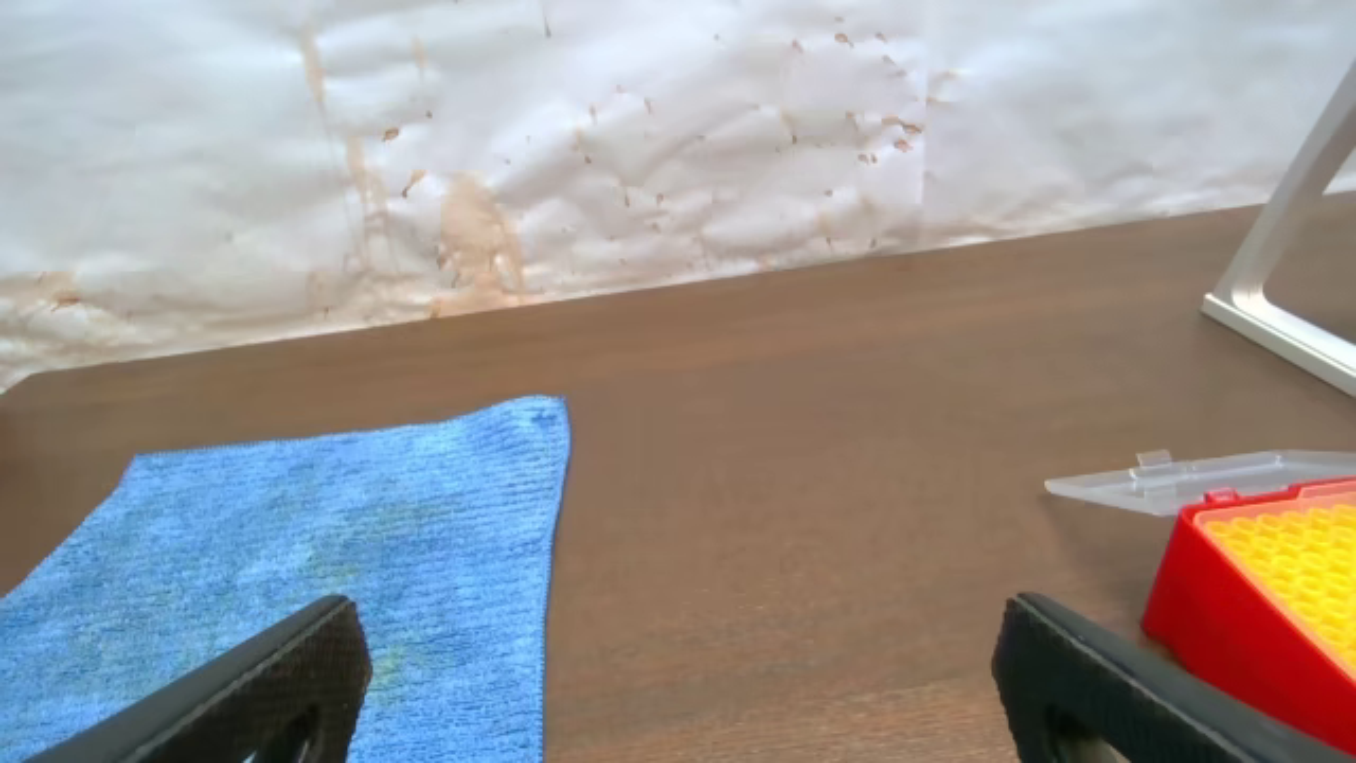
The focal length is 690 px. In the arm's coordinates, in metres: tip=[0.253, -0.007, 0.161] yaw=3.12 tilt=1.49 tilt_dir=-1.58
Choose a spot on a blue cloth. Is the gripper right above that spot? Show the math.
Blue cloth: at (397, 518)
Spot straight below the gripper: below the image
Offset right in the image ≈ -0.183 m
Offset up in the image ≈ 0.216 m
Image right, in the arm's axes = (cos(yaw), sin(yaw)) = (cos(3.12), sin(3.12)) = (-1.000, 0.022)
Image up, in the arm's axes = (-sin(yaw), cos(yaw)) = (-0.022, -1.000)
Move = offset right × image right + offset up × image up = -0.183 × (-1.000, 0.022) + 0.216 × (-0.022, -1.000) = (0.178, -0.220) m
New position = tip + move = (0.253, -0.007) + (0.178, -0.220) = (0.431, -0.227) m
Length of the move = √(0.178² + (-0.220)²) = 0.283 m
Lined up (within 0.02 m)? 0.283 ≥ 0.02, so no
